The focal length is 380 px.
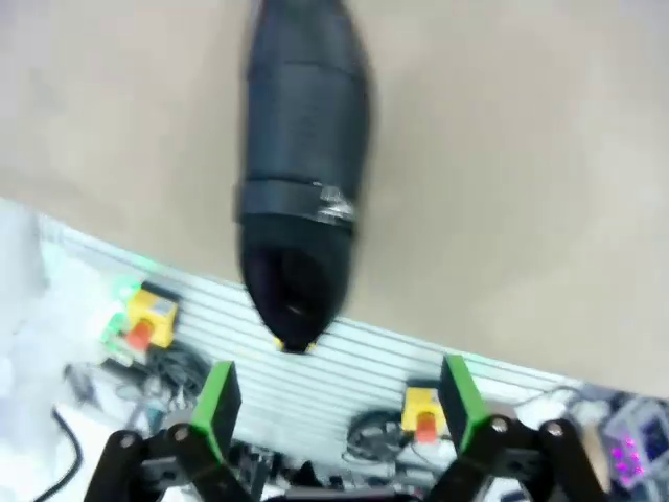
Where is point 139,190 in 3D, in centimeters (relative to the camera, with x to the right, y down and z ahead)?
(-18.8, -6.4, 33.0)

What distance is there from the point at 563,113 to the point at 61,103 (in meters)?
0.448

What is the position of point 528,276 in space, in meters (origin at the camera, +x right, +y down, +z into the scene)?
(0.185, 0.018, 0.329)

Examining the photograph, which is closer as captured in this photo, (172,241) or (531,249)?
(531,249)

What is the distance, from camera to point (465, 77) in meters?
0.240

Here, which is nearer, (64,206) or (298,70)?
(298,70)

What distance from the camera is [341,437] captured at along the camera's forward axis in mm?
764

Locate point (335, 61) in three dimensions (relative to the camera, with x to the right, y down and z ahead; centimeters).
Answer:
(0.1, -12.1, 21.4)

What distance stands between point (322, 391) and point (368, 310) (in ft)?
1.214

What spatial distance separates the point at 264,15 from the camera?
0.206 meters

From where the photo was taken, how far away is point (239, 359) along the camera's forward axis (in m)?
0.663

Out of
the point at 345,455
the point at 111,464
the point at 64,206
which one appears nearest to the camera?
the point at 111,464

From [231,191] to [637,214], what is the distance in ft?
1.234

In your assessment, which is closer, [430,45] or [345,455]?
[430,45]

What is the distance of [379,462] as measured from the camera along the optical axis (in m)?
0.759

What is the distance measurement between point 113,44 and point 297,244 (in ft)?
0.783

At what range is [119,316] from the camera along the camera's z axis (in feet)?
1.970

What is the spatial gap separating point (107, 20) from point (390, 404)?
2.354ft

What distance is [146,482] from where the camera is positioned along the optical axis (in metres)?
0.085

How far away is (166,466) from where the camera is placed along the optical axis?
0.282ft

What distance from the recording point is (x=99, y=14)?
0.758 ft

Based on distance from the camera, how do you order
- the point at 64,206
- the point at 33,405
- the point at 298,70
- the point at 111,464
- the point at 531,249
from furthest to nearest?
the point at 33,405 → the point at 64,206 → the point at 531,249 → the point at 298,70 → the point at 111,464

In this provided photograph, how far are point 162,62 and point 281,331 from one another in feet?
0.764
